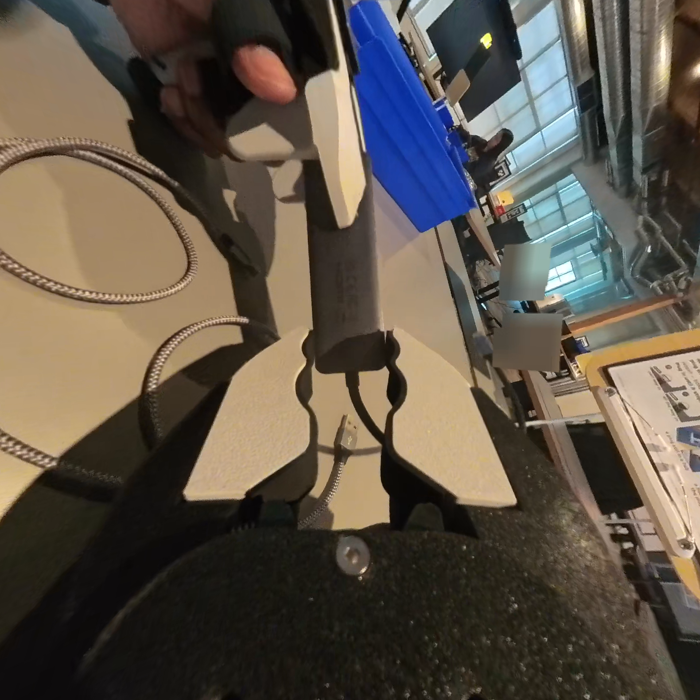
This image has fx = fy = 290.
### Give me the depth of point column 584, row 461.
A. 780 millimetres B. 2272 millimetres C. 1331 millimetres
B. 2272 millimetres

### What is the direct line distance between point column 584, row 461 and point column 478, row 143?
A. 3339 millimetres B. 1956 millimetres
A. 3339 millimetres

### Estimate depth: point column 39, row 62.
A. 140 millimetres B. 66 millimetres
A. 140 millimetres

